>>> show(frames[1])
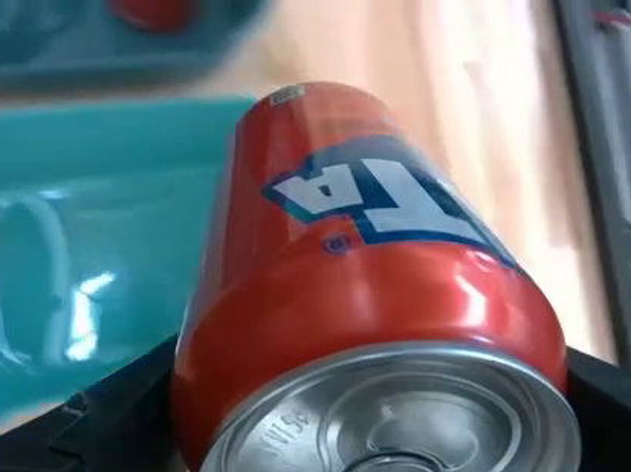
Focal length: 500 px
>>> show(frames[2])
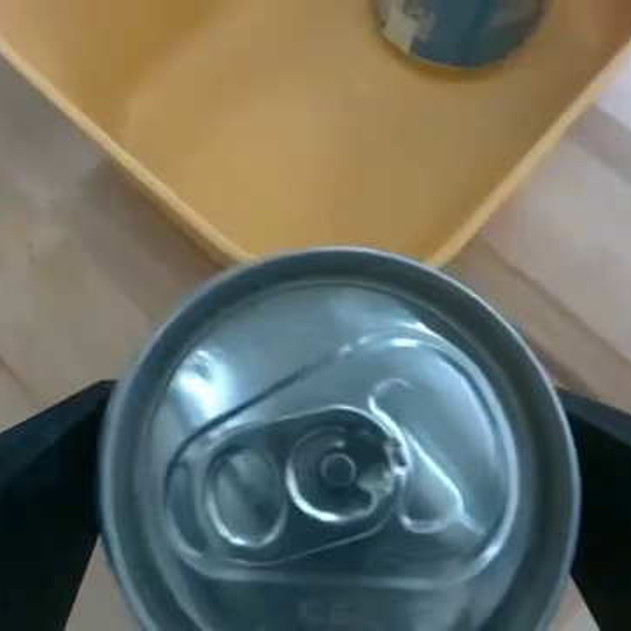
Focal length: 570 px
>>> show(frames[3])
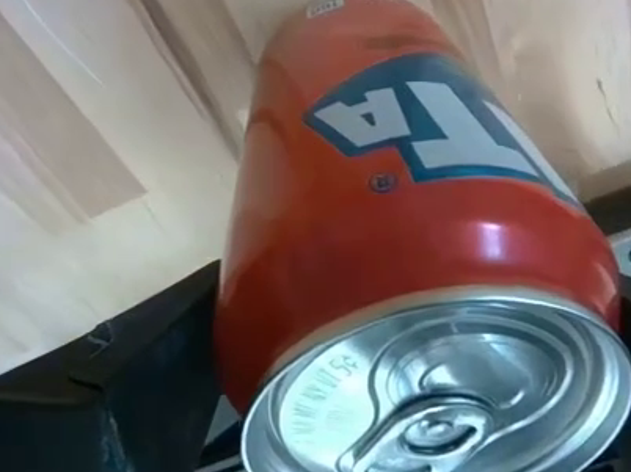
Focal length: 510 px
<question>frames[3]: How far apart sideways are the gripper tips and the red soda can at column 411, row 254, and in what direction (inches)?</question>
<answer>Approximately 0.2 in to the left.</answer>
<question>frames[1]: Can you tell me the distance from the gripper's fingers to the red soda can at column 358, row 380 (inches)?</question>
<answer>roughly 1.8 in</answer>
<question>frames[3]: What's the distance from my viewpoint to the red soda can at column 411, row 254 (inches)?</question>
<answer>About 2.4 in.</answer>
